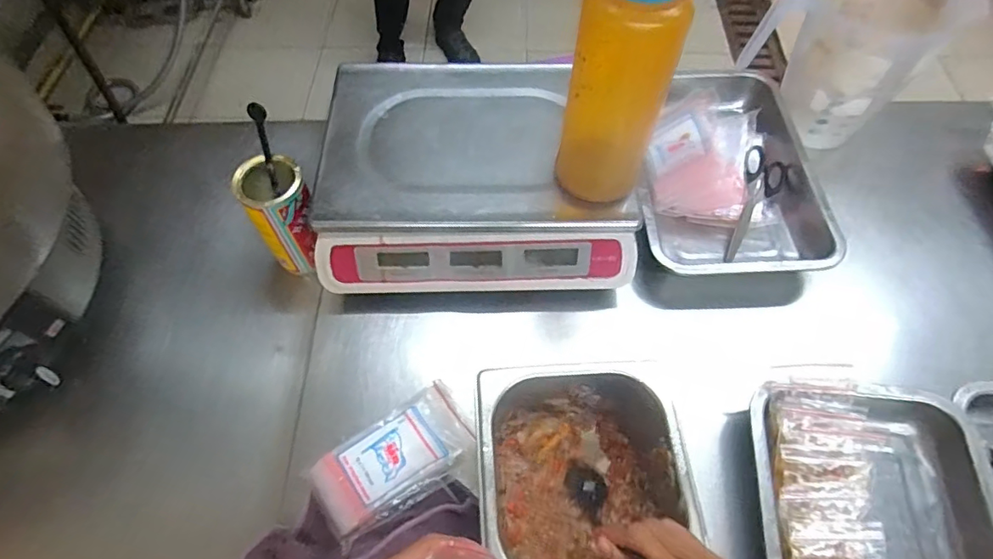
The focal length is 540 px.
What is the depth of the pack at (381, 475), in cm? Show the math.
Edge pixels: (323, 511), (463, 417)
Physical size ~ 15.4 cm
Size in the image = sqrt((463 - 323)**2 + (511 - 417)**2) = 169 px
Distance = focal length * physical size / size in the image = 540 * 15.4 / 169 = 49.2 cm
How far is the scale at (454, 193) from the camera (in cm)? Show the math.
Edge pixels: (308, 214), (641, 212)
Physical size ~ 37.5 cm
Size in the image = sqrt((641 - 308)**2 + (214 - 212)**2) = 333 px
Distance = focal length * physical size / size in the image = 540 * 37.5 / 333 = 60.8 cm
